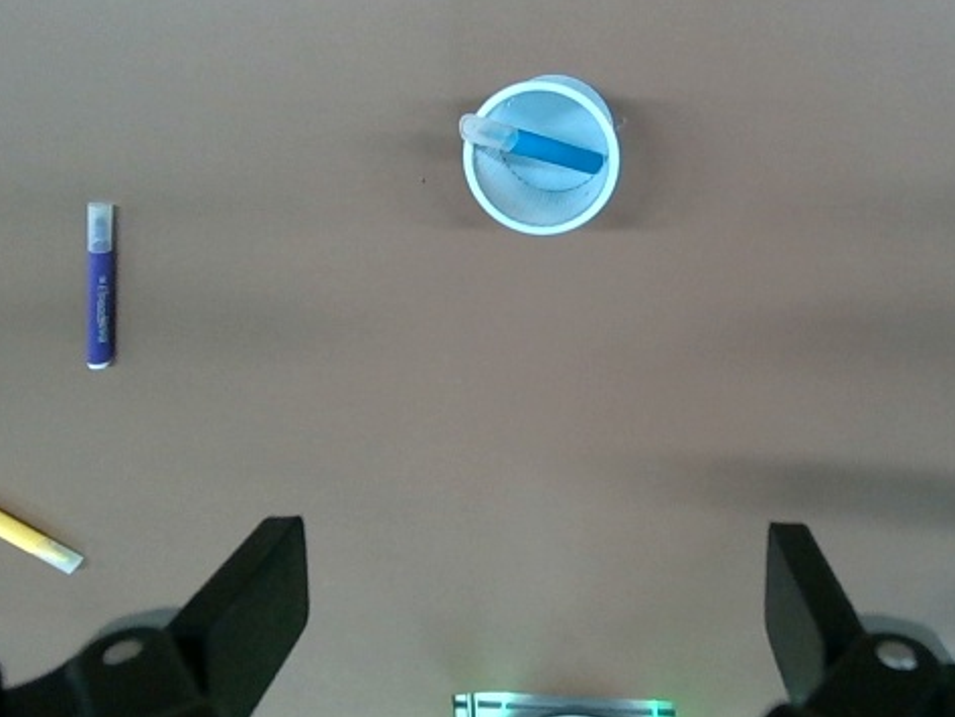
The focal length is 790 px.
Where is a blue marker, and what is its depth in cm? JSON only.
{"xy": [98, 211], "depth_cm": 56.9}
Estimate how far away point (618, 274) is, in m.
0.573
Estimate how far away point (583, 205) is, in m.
0.481
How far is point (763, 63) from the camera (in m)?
0.527
